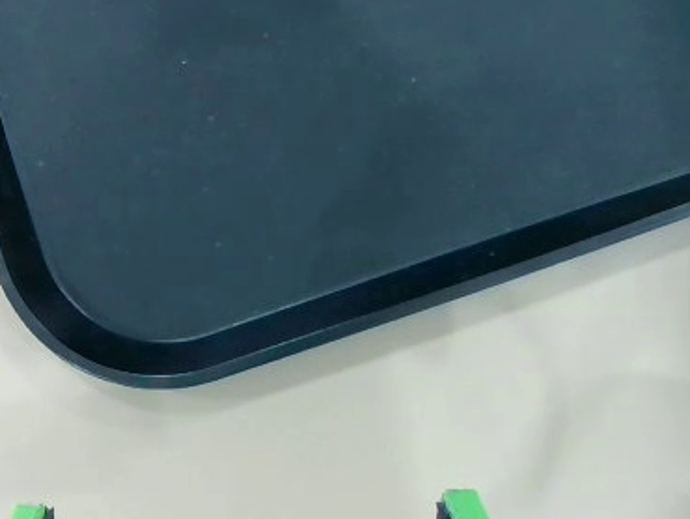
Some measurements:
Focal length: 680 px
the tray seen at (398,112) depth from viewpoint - 22.8 cm
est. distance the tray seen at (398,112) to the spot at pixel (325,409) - 10.4 cm
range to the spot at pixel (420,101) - 22.9 cm
